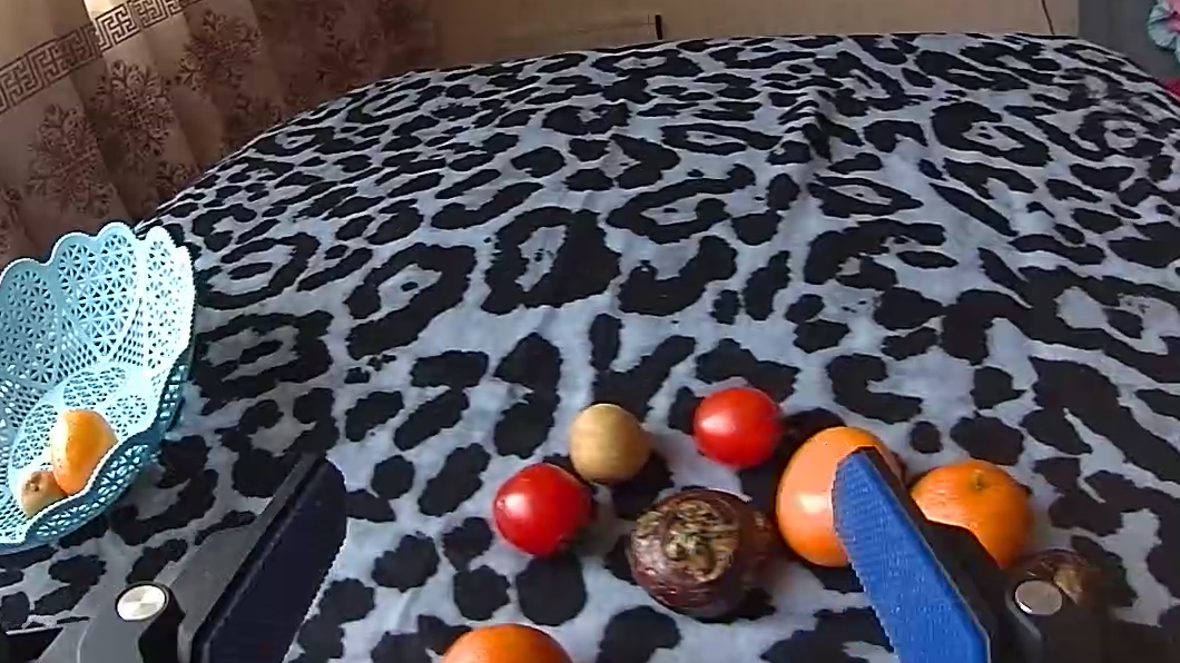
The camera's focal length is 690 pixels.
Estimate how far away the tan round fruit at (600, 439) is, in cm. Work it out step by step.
True size ~ 2.8 cm
Opposite edges: (576, 415), (636, 475)
Apparent size = sqrt((636 - 576)**2 + (475 - 415)**2) = 85 px
Distance from the camera = focal length * true size / apparent size = 690 * 2.8 / 85 = 22.7 cm
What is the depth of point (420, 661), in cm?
18.1
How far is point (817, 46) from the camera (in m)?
0.48
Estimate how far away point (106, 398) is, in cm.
29.8
